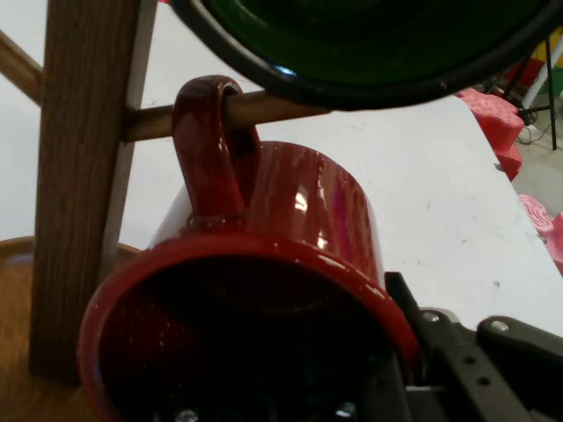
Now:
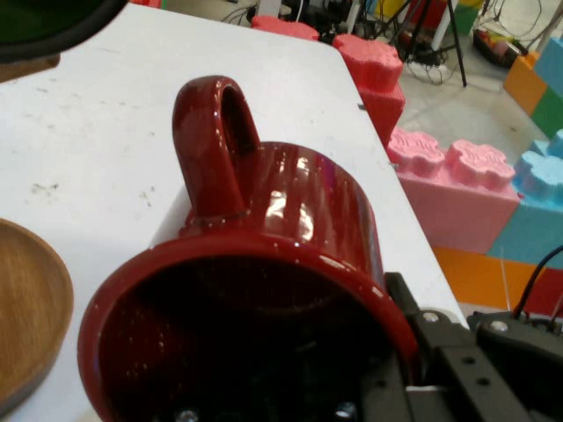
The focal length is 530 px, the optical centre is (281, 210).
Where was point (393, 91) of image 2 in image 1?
[510, 151]
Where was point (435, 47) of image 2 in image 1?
[526, 106]
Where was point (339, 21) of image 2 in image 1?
hidden
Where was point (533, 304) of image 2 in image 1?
out of view
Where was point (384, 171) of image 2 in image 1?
[533, 244]
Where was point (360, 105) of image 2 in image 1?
[497, 166]
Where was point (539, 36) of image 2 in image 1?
out of view
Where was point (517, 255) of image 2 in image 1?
out of view
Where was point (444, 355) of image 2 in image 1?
on the gripper
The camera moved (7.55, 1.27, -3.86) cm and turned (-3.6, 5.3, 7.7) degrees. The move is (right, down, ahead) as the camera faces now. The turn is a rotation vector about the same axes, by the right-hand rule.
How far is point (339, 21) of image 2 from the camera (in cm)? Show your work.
In image 1: hidden, so can't triangulate
Depth by eye ≈ 219.6 cm
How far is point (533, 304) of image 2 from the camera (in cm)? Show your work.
In image 1: out of view, so can't triangulate
Depth by eye ≈ 126.2 cm
